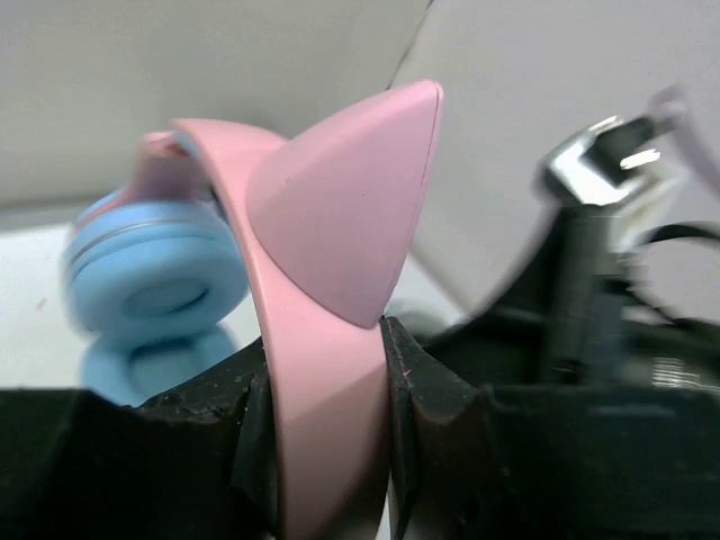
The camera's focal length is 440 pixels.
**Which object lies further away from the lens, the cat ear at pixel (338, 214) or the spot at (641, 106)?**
spot at (641, 106)

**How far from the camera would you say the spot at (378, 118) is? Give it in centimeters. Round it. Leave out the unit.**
9

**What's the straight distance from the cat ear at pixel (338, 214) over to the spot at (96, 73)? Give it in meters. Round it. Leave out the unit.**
0.51

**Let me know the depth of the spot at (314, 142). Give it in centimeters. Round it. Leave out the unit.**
9

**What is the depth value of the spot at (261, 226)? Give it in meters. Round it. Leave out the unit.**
0.09

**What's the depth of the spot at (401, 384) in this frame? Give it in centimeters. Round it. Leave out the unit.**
9

